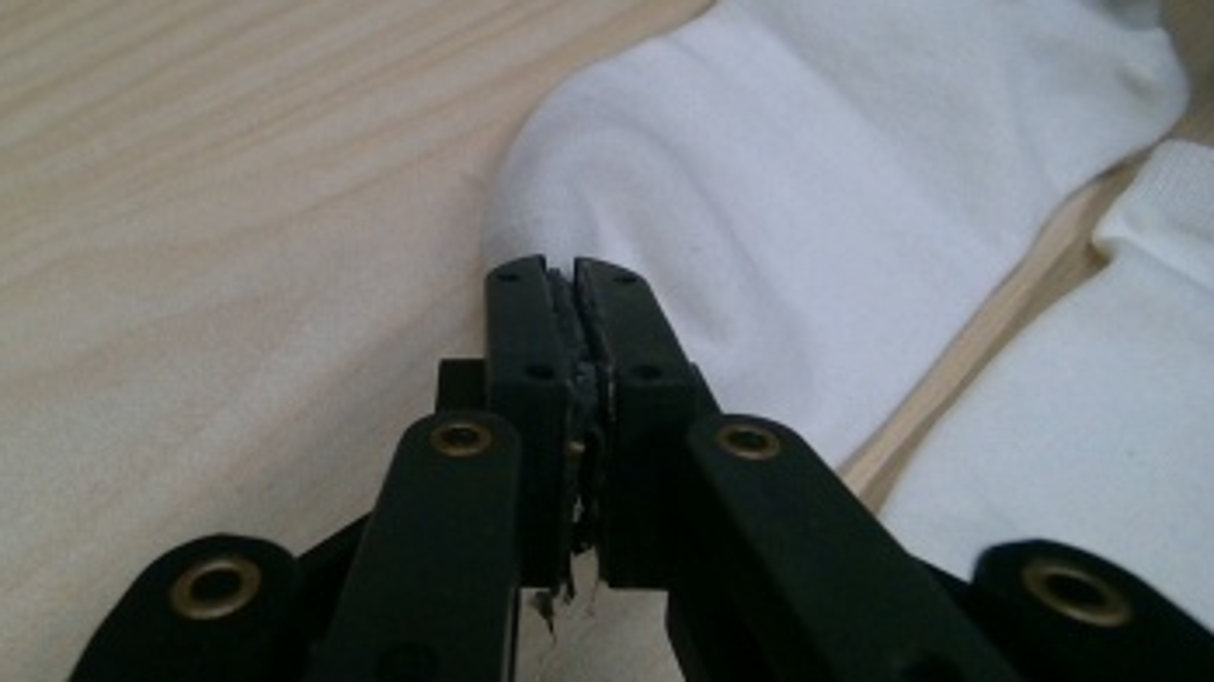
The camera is 116 mm above the table.
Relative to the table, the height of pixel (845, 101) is 0 mm.
